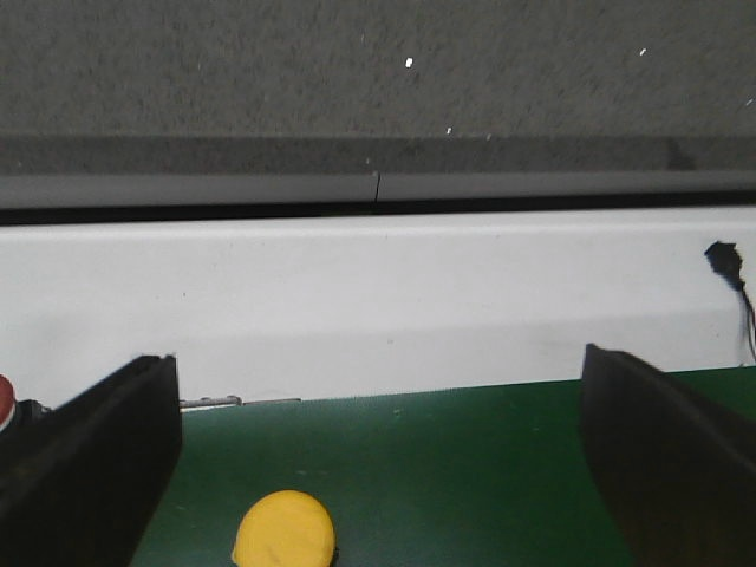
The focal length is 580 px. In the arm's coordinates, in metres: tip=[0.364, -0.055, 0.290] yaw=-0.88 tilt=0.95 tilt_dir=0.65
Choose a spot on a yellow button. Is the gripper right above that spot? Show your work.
Yellow button: at (287, 528)
Spot straight below the gripper: (337, 564)
Error right in the picture ≈ -0.024 m
Error up in the picture ≈ 0.010 m
Picture right, in the arm's axes = (cos(yaw), sin(yaw)) = (cos(-0.88), sin(-0.88)) = (0.637, -0.771)
Picture up, in the arm's axes = (-sin(yaw), cos(yaw)) = (0.771, 0.637)
Move = error right × picture right + error up × picture up = -0.024 × (0.637, -0.771) + 0.010 × (0.771, 0.637) = (-0.008, 0.025) m
Target = tip + move = (0.364, -0.055) + (-0.008, 0.025) = (0.356, -0.030) m
Distance to move = √((-0.008)² + 0.025²) = 0.026 m
Lined up (within 0.02 m)? 0.026 ≥ 0.02, so no
